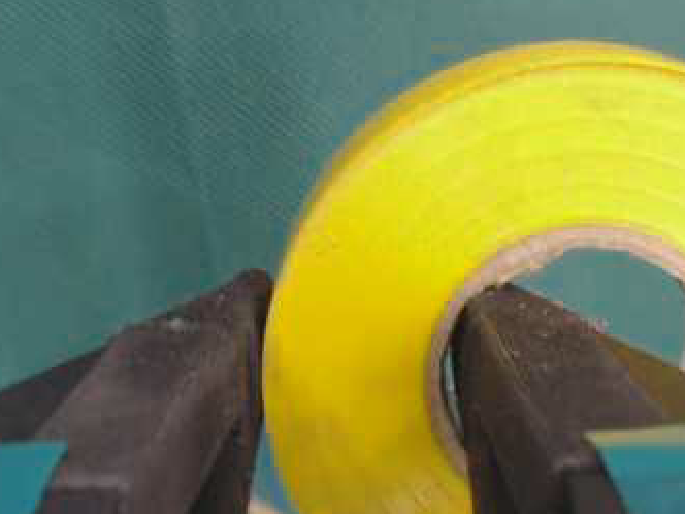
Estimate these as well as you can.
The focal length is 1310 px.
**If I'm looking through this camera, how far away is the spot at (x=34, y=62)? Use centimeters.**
about 24.4 centimeters

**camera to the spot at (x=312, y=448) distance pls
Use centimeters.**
about 14.2 centimeters

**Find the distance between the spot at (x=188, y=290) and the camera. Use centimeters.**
about 25.2 centimeters

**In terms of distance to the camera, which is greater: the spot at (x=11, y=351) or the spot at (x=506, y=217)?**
the spot at (x=11, y=351)

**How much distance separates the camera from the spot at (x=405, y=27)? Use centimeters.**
about 24.4 centimeters

